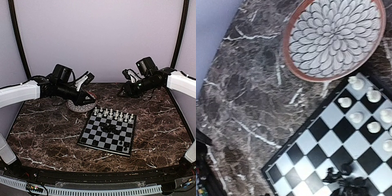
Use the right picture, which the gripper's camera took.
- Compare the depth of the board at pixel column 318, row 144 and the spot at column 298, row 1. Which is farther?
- The spot at column 298, row 1 is the farther one.
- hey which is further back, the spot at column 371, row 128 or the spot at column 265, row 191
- The spot at column 265, row 191 is deeper.
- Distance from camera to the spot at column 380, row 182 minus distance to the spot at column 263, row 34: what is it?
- That's about -26.2cm.
